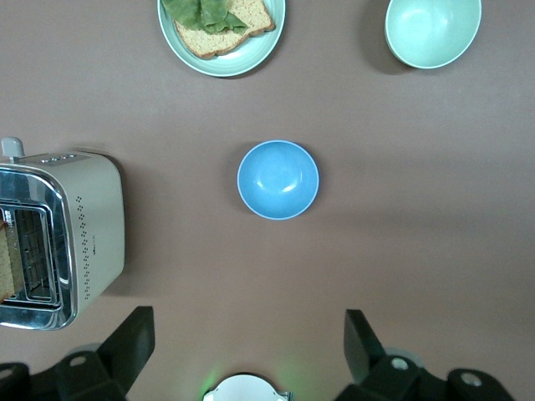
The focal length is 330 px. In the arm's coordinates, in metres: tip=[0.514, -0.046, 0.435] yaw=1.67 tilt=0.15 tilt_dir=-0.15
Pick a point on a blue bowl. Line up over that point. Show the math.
Blue bowl: pixel (277, 171)
Where the gripper would land: (273, 184)
Gap right in the picture ≈ 0.009 m
Gap up in the picture ≈ 0.022 m
Picture right, in the arm's axes = (cos(yaw), sin(yaw)) = (cos(1.67), sin(1.67)) = (-0.099, 0.995)
Picture up, in the arm's axes = (-sin(yaw), cos(yaw)) = (-0.995, -0.099)
Move = gap right × picture right + gap up × picture up = 0.009 × (-0.099, 0.995) + 0.022 × (-0.995, -0.099) = (-0.023, 0.007) m
Target = tip + move = (0.514, -0.046) + (-0.023, 0.007) = (0.491, -0.039) m
Distance to move = √((-0.023)² + 0.007²) = 0.024 m
Lined up before moving (within 0.02 m)? 0.024 ≥ 0.02, so no
